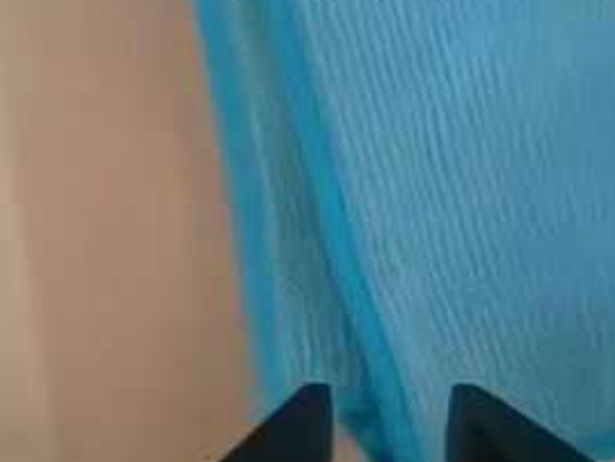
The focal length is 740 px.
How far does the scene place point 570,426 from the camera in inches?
5.19

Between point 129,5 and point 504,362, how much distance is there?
0.325ft

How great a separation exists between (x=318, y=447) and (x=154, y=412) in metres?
0.068

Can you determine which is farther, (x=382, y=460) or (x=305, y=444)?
(x=382, y=460)

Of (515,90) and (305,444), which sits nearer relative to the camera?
(305,444)

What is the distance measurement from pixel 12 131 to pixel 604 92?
113mm

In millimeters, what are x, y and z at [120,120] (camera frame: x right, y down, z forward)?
(-36, -21, 147)

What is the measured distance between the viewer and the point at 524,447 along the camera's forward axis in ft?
0.262

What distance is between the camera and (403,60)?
0.140 meters

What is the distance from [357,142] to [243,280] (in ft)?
0.110

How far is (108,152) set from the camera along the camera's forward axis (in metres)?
0.147

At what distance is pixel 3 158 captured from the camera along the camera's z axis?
0.488ft

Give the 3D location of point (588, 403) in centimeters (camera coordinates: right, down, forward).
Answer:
(5.1, 3.2, 13.2)

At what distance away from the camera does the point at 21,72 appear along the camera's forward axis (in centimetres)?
15.0

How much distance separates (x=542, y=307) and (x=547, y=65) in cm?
4.5

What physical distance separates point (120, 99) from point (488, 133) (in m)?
0.071

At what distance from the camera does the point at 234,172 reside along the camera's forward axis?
0.144 metres

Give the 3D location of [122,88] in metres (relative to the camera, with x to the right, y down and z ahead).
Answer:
(-0.036, -0.027, 0.148)

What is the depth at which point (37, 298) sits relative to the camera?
5.73 inches

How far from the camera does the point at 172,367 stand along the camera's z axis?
0.141 meters
